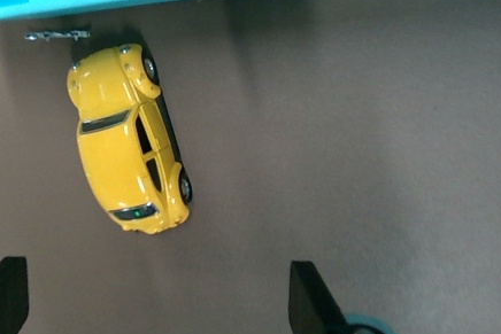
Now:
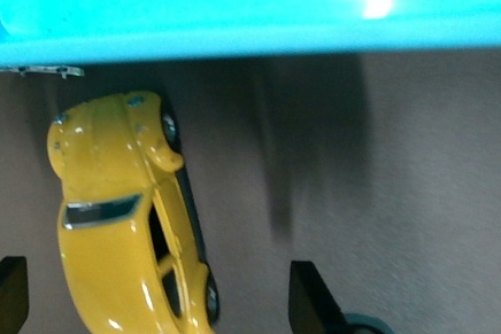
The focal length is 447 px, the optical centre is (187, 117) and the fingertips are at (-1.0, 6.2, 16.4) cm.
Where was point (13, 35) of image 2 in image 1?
out of view
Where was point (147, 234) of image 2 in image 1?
[135, 133]
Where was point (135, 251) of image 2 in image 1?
[127, 144]
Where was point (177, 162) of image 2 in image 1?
[156, 90]
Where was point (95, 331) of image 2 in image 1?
[104, 204]
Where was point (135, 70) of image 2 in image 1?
[125, 29]
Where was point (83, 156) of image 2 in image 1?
[91, 88]
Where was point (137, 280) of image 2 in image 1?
[129, 165]
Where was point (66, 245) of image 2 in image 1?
[82, 145]
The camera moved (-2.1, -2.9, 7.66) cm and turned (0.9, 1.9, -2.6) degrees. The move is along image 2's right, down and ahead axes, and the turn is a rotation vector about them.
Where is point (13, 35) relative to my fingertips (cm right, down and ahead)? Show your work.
In image 1: out of view, so can't triangulate
Depth ~ 18.2 cm
Right of the camera = (x - centre x) * depth / focal length = (13 - 187) * 18.2 / 447 = -7.1 cm
Down from the camera = (y - centre y) * depth / focal length = (35 - 117) * 18.2 / 447 = -3.3 cm
Offset = (right, down, depth) - fingertips = (-7.1, -3.3, 18.2) - (-1.0, 6.2, 16.4) = (-6.1, -9.5, 1.8) cm
Between the fingers? no
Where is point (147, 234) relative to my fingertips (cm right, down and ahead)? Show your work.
In image 1: (135, 133)
Lens distortion: small
Without the rotation = (135, 133) rotated by (-0.9, -1.9, 2.6) degrees = (119, 137)
Disparity in y = 137 - 234 = -97 px
Pixels from centre = 137 - 117 = 20 px
Depth = (focal length * move down - pixels from centre * move ahead) / disparity = (447 * (-2.9) - 20 * 7.66) / (-97) = (-1296.3 - 153.2) / (-97) = -1449.5 / (-97) = 14.9 cm
Right of the camera = (x - centre x) * depth / focal length = (147 - 187) * 14.9 / 447 = -1.3 cm
Down from the camera = (y - centre y) * depth / focal length = (234 - 117) * 14.9 / 447 = 3.9 cm
Offset = (right, down, depth) - fingertips = (-1.3, 3.9, 14.9) - (-1.0, 6.2, 16.4) = (-0.3, -2.3, -1.5) cm
Between the fingers? no
